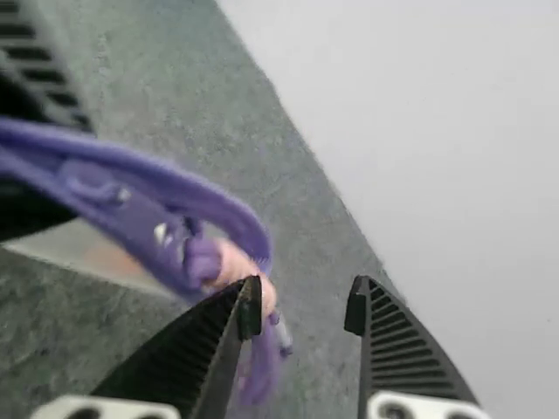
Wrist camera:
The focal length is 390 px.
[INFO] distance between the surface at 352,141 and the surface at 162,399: 42.6 centimetres.
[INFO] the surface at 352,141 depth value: 47.1 centimetres.
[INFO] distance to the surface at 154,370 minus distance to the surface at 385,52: -33.8 centimetres.
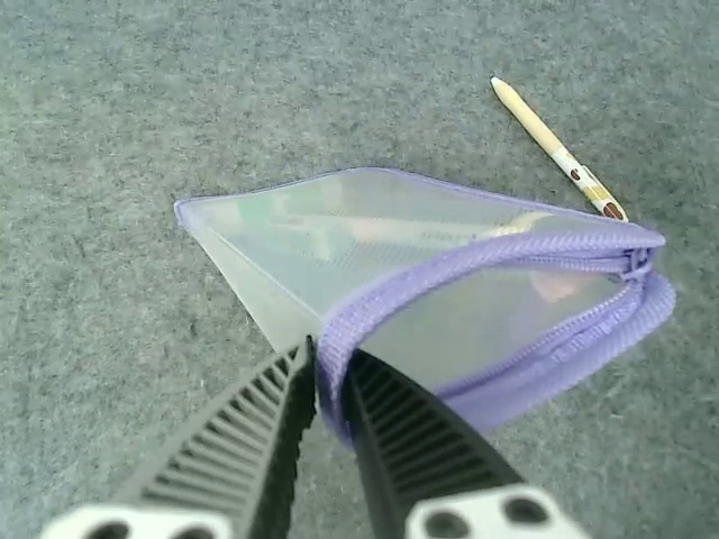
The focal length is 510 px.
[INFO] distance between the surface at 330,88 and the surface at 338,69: 1.6 centimetres.
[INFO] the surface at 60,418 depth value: 26.6 centimetres.
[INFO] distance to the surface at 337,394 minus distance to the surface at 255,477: 3.8 centimetres.
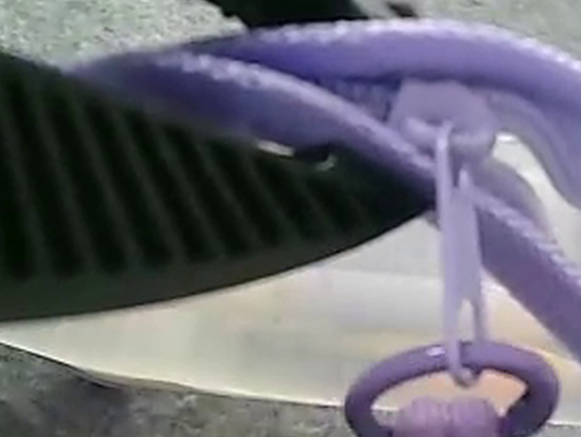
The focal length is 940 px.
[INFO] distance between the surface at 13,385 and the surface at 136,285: 23.3 centimetres.
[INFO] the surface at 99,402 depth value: 29.6 centimetres.
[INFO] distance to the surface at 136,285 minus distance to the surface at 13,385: -21.8 centimetres.
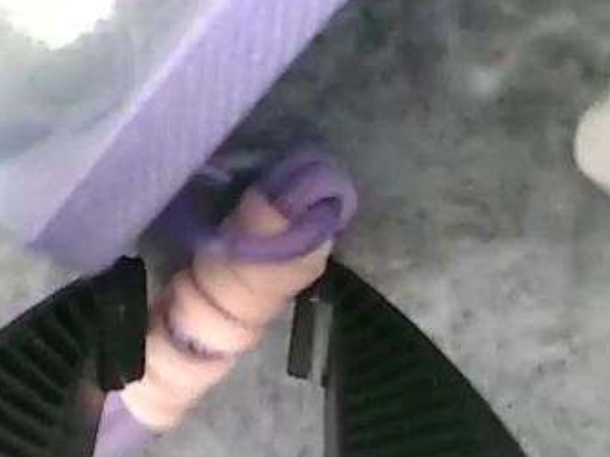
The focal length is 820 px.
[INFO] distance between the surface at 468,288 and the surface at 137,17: 6.7 centimetres.
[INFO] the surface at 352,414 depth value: 9.9 centimetres.
